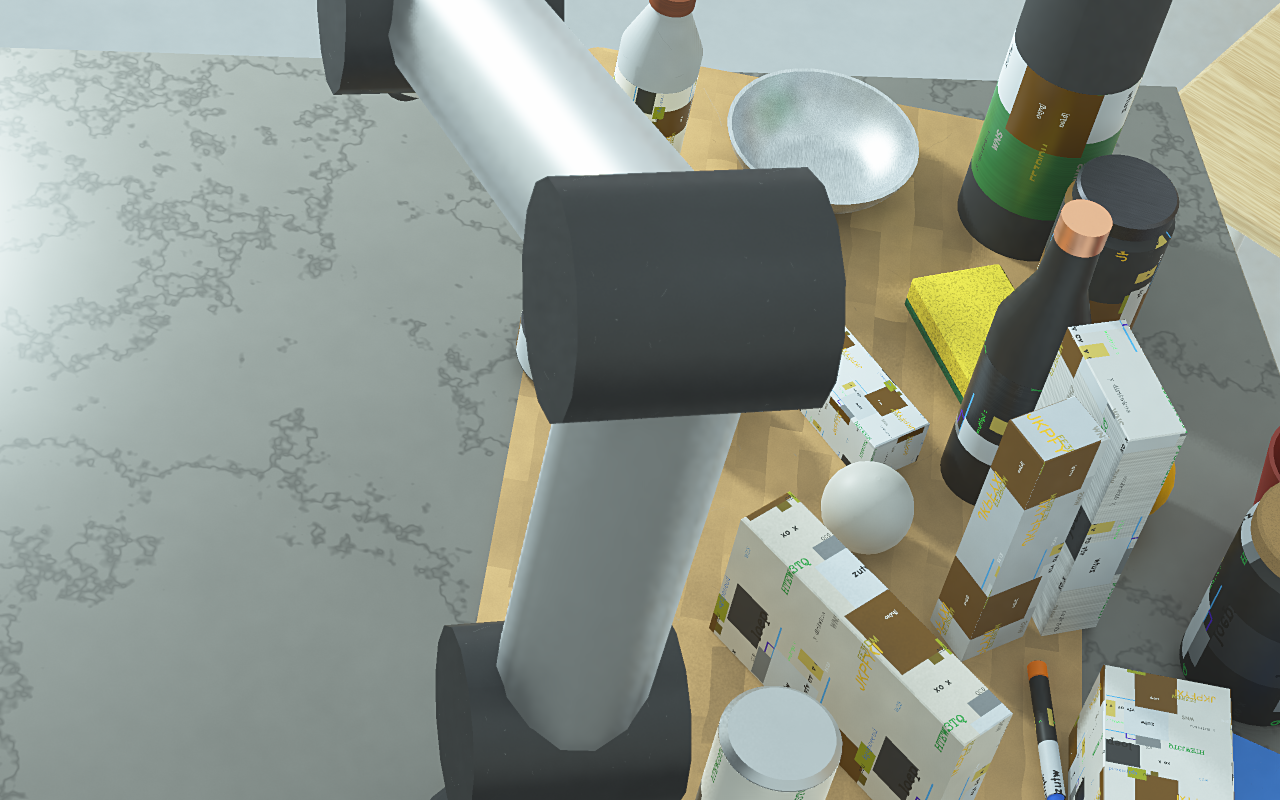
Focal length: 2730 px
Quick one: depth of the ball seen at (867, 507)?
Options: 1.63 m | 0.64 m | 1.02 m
1.63 m
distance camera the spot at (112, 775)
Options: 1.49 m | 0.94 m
1.49 m
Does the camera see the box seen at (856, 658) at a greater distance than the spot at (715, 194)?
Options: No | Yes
Yes
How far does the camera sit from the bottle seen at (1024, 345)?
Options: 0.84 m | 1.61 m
1.61 m
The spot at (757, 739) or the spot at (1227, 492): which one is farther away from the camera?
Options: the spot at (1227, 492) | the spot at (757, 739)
the spot at (1227, 492)
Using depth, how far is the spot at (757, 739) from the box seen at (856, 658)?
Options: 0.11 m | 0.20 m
0.11 m
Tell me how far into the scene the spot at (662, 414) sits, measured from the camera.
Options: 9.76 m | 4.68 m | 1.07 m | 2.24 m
1.07 m
